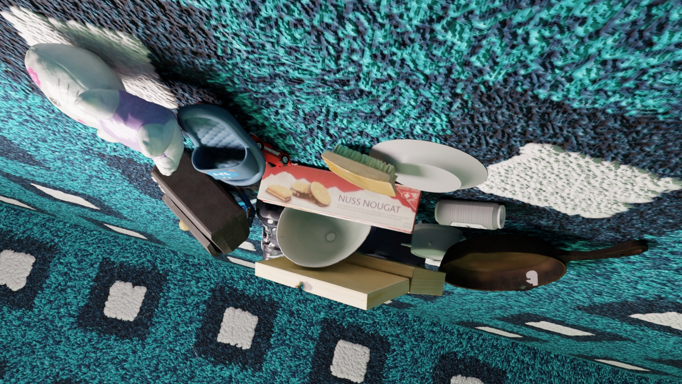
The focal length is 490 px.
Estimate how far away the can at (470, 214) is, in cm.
80.1
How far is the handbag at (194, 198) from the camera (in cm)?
97.7
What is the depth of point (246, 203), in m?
0.933
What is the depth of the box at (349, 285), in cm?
88.6
